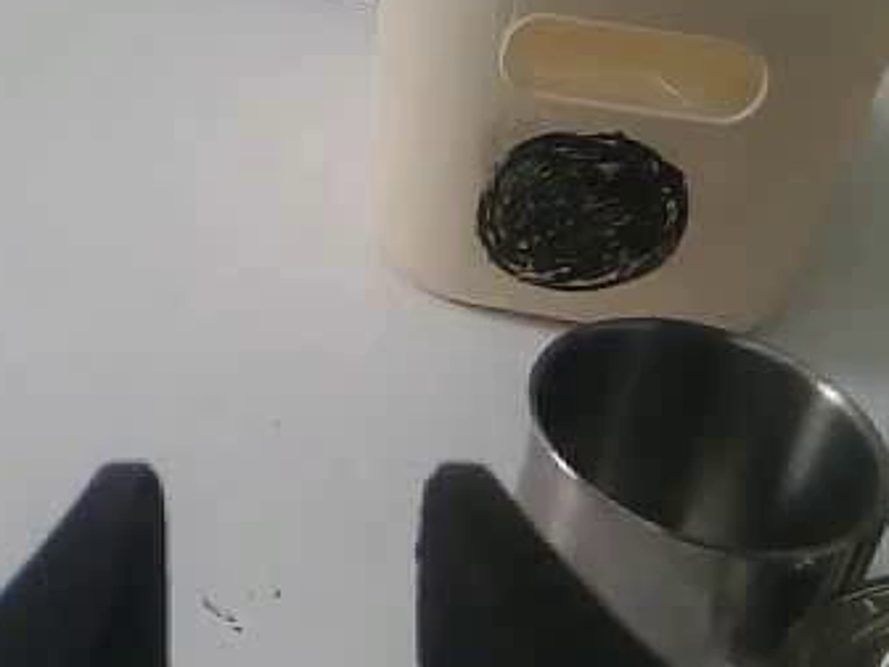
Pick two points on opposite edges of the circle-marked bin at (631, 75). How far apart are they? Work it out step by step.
Actual span ~ 15.3 cm
Edges: (380, 19), (877, 80)
Span in the image = sqrt((877 - 380)**2 + (80 - 19)**2) = 501 px
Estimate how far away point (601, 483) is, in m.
0.36
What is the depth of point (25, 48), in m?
0.64
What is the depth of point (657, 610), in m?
0.28
